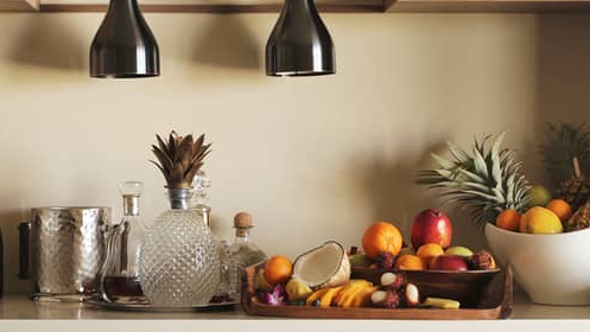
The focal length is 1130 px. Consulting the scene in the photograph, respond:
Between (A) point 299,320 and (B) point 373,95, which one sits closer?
(A) point 299,320

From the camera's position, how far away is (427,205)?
2.74 meters

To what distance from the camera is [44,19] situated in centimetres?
269

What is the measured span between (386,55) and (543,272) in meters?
0.67

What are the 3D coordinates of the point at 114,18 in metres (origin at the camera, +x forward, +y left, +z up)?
(2.52, 0.41, 0.33)

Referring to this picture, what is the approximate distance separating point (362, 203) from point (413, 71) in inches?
13.4

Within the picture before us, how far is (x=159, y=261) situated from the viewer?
232cm

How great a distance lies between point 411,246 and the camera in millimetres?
2618

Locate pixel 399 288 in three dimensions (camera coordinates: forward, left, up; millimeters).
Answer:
(2245, -206, -242)

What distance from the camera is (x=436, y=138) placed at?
2740mm

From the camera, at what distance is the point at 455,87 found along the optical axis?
108 inches

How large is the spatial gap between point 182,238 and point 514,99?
3.03ft

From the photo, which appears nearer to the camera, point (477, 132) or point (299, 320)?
point (299, 320)

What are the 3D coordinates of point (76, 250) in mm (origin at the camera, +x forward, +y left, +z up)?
(2512, 490, -191)

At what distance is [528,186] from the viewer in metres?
2.58

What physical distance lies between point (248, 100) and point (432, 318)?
31.7 inches

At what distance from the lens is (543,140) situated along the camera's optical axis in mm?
2755

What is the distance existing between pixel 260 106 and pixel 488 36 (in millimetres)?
574

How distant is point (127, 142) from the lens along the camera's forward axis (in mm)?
2706

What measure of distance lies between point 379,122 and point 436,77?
0.57 feet
